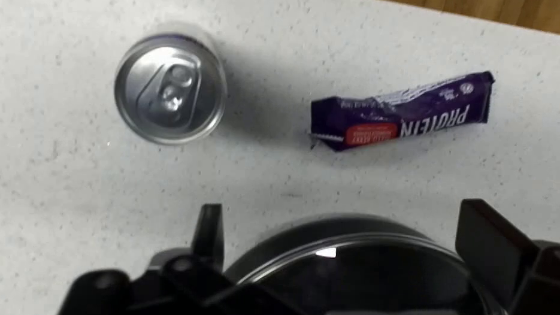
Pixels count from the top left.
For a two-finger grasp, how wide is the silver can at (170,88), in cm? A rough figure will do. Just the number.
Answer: 5
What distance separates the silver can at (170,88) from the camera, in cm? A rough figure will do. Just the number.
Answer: 21
